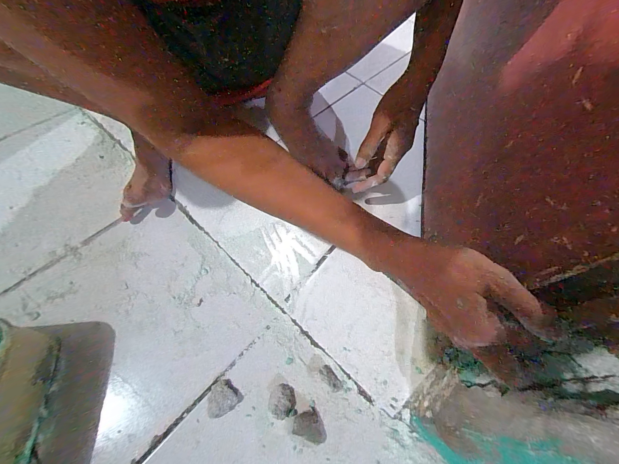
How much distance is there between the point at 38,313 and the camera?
0.353 m

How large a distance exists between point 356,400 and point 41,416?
1.177 feet

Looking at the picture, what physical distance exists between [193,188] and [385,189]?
31.5 cm

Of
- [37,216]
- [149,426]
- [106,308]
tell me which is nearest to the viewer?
[149,426]

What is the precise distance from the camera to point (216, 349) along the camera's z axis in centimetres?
35.4

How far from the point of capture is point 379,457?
1.024 ft

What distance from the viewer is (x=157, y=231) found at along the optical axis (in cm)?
43.2

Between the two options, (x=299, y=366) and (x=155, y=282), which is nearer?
(x=299, y=366)

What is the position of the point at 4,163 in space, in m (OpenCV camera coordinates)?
(-0.524, -0.118, 0.461)

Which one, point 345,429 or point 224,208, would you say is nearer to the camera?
point 345,429

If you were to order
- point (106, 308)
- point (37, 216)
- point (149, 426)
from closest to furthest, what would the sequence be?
point (149, 426), point (106, 308), point (37, 216)

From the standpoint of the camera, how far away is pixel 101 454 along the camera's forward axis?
11.53 inches

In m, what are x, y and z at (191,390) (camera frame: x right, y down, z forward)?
(-0.145, 0.195, 0.330)

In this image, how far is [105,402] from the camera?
31.4cm

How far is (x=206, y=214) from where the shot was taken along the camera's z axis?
43.5cm

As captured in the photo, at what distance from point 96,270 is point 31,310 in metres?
0.085

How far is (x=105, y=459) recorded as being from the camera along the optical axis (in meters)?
0.291

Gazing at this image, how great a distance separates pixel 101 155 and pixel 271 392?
0.502m

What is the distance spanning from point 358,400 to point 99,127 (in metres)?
0.659

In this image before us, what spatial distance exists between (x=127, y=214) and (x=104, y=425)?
0.281 metres

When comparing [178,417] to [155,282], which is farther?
[155,282]

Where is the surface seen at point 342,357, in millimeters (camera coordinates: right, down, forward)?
(43, 165, 349)

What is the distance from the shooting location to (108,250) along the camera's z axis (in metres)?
0.400
